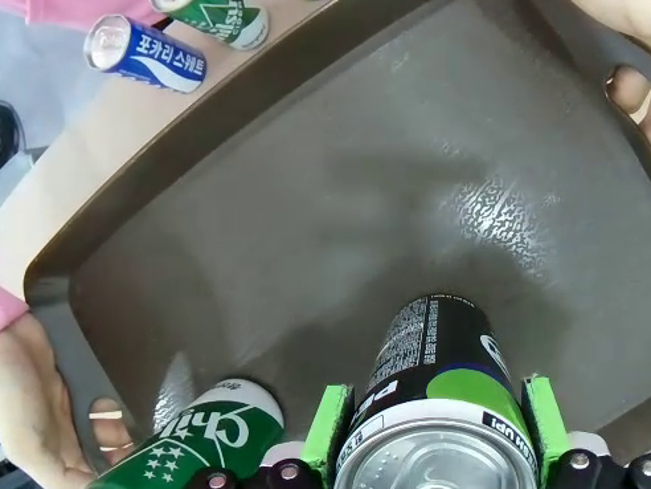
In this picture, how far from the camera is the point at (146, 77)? 39.6 cm
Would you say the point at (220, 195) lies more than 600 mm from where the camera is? no
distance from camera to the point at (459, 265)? 30.0 cm
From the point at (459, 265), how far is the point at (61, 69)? 182.4 cm
